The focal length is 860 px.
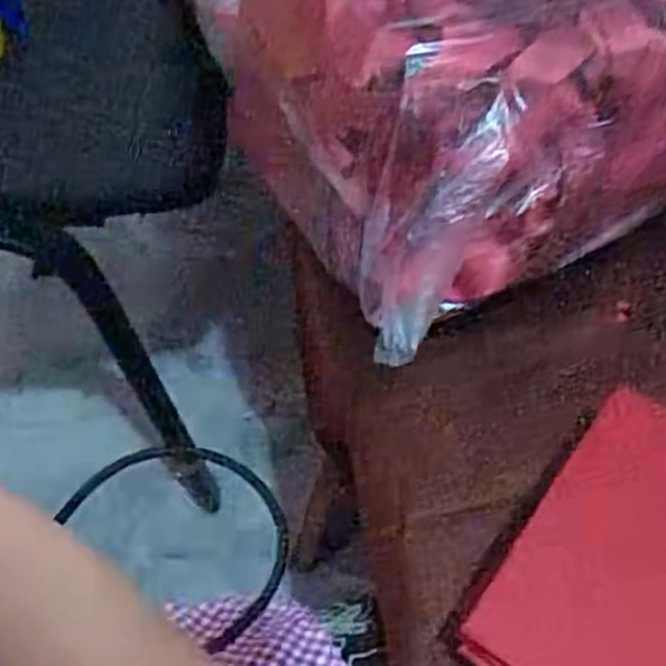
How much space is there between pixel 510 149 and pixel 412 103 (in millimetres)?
45

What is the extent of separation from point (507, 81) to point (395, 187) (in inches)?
2.50

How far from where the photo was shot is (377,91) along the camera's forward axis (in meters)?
0.372

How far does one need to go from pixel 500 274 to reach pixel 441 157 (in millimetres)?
69

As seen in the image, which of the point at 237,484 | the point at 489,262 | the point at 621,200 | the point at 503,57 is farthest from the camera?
the point at 237,484

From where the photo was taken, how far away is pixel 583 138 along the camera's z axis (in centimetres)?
37.7

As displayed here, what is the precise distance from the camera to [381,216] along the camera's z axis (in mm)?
376

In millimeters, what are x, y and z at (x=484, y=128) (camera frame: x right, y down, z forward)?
(62, -83, 351)

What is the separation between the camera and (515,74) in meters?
0.357

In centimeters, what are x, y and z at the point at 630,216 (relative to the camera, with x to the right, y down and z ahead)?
(16.2, -6.3, 47.3)

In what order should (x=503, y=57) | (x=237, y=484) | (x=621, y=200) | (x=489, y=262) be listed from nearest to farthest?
1. (x=503, y=57)
2. (x=489, y=262)
3. (x=621, y=200)
4. (x=237, y=484)

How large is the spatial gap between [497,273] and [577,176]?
0.056 metres

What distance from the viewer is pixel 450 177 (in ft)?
1.176

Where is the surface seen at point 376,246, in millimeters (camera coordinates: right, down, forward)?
(19, -38, 375)

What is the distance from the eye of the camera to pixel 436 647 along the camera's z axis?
1.168 feet

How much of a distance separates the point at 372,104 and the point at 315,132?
53mm

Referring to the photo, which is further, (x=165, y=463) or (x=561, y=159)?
(x=165, y=463)

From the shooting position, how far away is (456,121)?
1.187 ft

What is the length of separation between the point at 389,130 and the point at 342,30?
57 mm

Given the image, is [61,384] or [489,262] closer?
[489,262]

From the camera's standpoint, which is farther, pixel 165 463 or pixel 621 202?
pixel 165 463

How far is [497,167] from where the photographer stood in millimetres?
349

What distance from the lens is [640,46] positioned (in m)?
0.374
